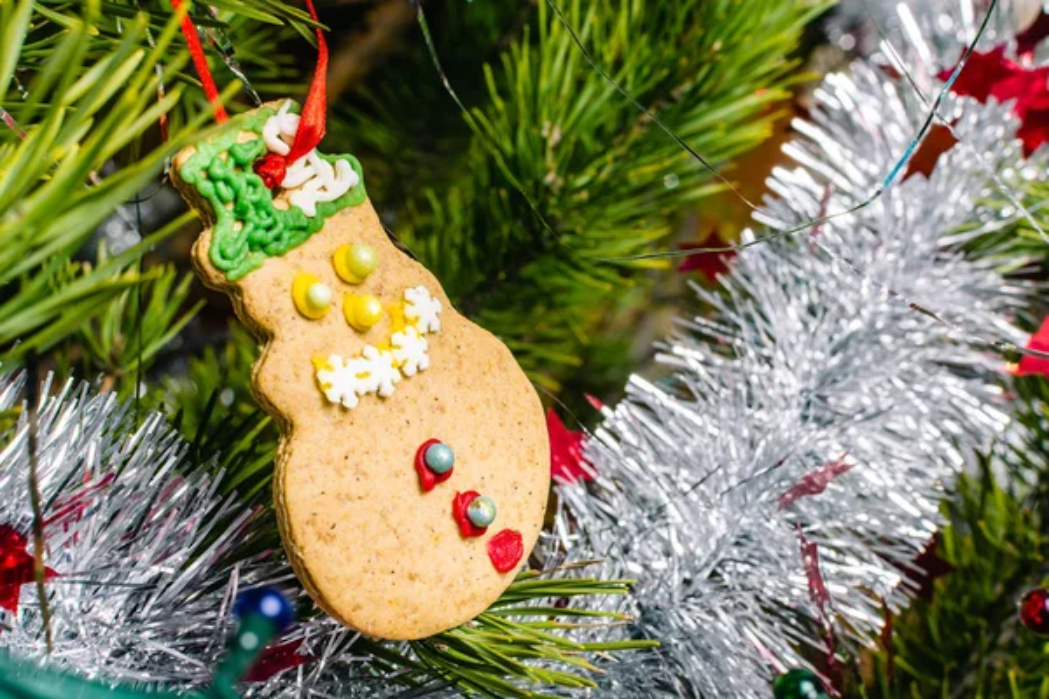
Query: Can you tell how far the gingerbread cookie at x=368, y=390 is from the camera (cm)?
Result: 24.8 cm.
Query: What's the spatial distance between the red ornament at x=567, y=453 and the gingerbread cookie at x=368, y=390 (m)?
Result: 0.095 m.
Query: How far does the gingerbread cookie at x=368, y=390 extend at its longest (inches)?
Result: 3.5 in.
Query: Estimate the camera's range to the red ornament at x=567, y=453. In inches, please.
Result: 13.2 in.
